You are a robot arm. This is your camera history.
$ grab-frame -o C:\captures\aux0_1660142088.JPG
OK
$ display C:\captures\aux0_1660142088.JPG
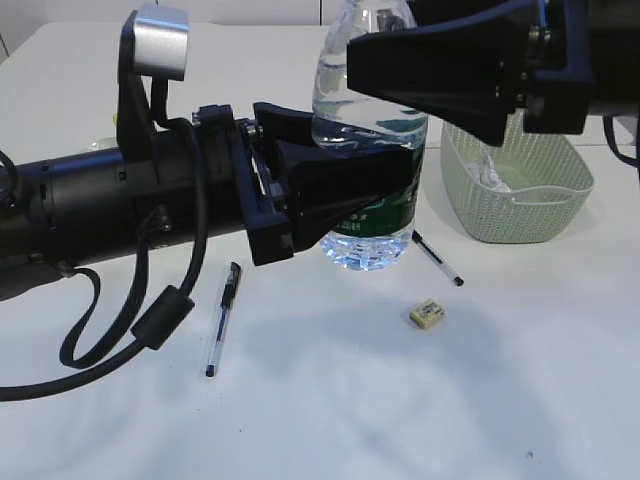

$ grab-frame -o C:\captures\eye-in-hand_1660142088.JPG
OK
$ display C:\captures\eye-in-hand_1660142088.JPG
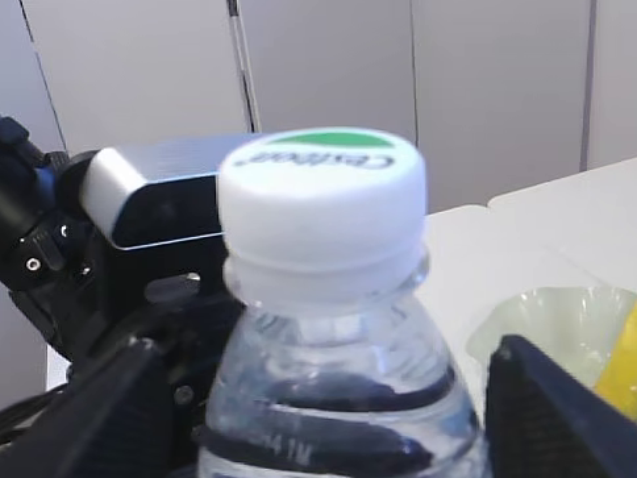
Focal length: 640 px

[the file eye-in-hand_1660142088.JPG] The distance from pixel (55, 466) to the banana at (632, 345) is 60 cm.
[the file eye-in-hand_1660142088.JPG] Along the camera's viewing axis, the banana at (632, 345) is 59 cm out.
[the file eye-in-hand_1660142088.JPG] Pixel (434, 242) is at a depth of 89 cm.
